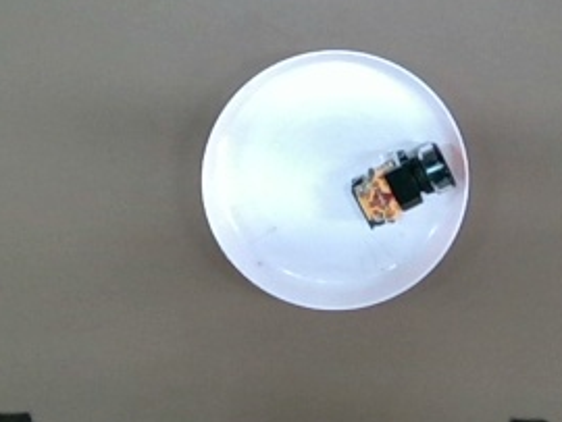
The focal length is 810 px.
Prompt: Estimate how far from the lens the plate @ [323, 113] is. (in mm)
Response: Approx. 565 mm

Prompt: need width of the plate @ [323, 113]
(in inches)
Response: Approx. 7.3 in

